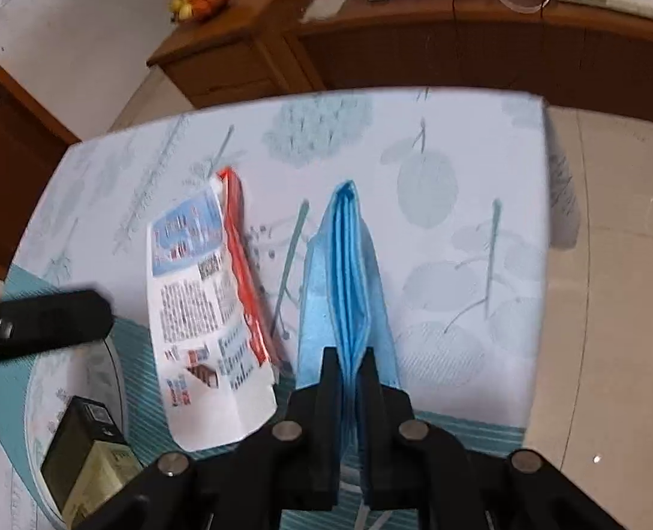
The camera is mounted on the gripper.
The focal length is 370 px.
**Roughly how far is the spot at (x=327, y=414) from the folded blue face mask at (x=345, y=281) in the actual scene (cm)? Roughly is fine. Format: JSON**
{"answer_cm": 4}

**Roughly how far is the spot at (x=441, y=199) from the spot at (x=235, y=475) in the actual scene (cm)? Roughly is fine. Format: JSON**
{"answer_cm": 17}

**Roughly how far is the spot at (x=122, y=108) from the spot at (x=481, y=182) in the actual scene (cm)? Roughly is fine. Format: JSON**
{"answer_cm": 244}

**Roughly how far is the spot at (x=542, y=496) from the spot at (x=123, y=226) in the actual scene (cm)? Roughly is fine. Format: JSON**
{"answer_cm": 35}

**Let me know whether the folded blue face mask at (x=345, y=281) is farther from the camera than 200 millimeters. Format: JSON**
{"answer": false}

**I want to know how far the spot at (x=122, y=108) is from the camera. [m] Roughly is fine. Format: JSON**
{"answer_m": 1.93}

